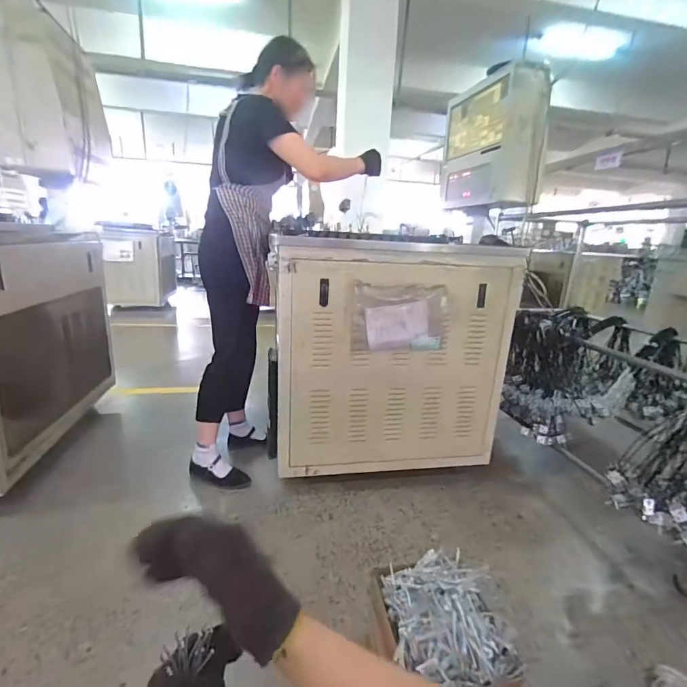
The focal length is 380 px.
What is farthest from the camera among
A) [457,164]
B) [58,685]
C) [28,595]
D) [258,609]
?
[457,164]

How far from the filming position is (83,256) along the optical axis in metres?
1.63

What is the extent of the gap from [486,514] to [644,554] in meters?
0.51

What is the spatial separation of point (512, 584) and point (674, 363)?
1163 millimetres

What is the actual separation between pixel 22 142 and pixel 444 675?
5.547ft

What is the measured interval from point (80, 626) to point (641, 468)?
5.017ft

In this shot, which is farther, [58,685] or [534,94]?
[534,94]

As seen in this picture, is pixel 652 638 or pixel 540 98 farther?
pixel 540 98

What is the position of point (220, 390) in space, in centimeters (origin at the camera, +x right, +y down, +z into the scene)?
(-45.1, 17.3, 139.9)

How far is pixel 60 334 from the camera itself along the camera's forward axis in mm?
1517

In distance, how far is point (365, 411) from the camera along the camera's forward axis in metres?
1.33

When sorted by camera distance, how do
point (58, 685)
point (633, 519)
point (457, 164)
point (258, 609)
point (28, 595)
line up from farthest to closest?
point (457, 164) > point (633, 519) > point (28, 595) > point (58, 685) > point (258, 609)

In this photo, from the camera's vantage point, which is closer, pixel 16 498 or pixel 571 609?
pixel 571 609

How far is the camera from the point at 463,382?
1306 mm

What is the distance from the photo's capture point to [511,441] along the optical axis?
5.312ft

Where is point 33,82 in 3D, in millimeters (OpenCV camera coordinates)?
(-881, -742, 1082)

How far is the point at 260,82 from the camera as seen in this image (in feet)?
4.21

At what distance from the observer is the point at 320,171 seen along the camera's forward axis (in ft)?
3.96

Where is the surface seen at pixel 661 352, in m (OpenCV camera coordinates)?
(1.310, 0.038, 1.567)

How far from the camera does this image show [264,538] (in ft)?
3.91

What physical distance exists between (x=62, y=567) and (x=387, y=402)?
1.06 meters

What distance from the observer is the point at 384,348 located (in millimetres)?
1264

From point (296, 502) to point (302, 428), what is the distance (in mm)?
287
